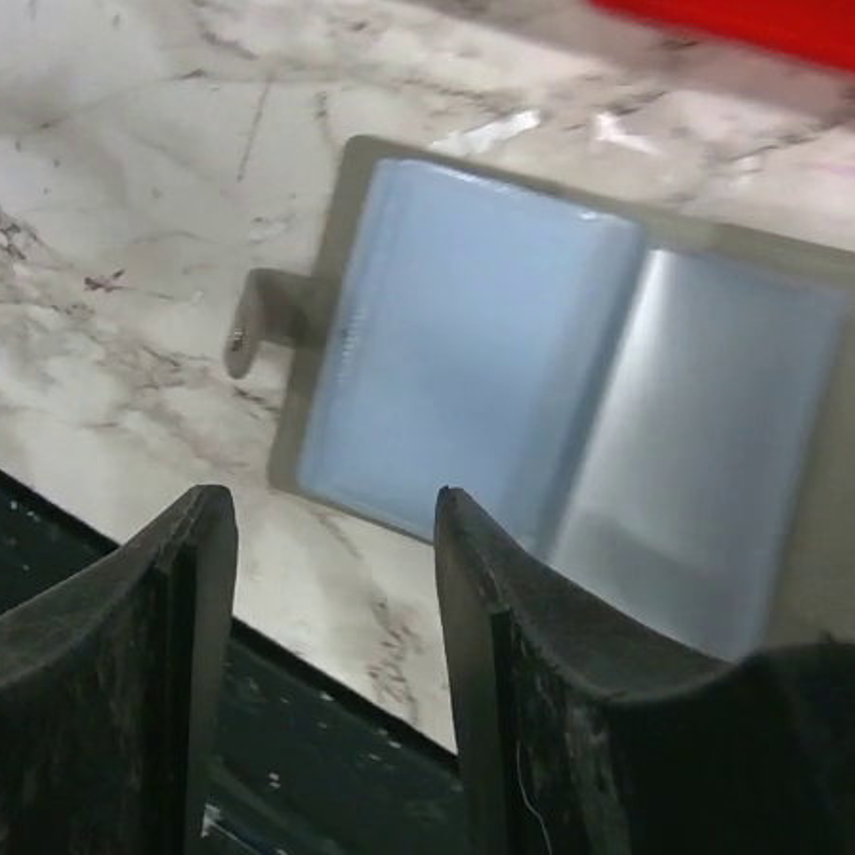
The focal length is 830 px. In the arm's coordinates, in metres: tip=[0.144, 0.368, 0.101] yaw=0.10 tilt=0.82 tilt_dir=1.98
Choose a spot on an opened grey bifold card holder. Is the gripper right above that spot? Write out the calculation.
Opened grey bifold card holder: pixel (617, 418)
Spot straight below the gripper: (439, 437)
Offset right in the image ≈ 0.047 m
Offset up in the image ≈ 0.007 m
Image right, in the arm's axes = (cos(yaw), sin(yaw)) = (cos(0.10), sin(0.10)) = (0.995, 0.100)
Image up, in the arm's axes = (-sin(yaw), cos(yaw)) = (-0.100, 0.995)
Move = offset right * image right + offset up * image up = 0.047 * (0.995, 0.100) + 0.007 * (-0.100, 0.995) = (0.046, 0.012) m
Target = tip + move = (0.144, 0.368) + (0.046, 0.012) = (0.190, 0.380) m
Distance to move = sqrt(0.046^2 + 0.012^2) = 0.048 m
Lined up (within 0.02 m)? 0.048 >= 0.02, so no
